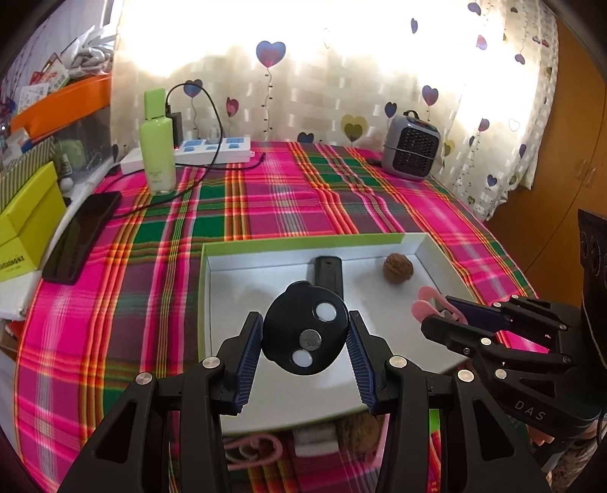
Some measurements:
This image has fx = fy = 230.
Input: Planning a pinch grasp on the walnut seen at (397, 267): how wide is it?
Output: I'd put it at 3.2 centimetres.
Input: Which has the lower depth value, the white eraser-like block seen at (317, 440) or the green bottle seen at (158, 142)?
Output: That's the white eraser-like block.
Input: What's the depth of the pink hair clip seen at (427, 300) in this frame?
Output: About 15.1 centimetres.
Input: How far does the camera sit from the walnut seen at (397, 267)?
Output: Close to 21.9 centimetres.
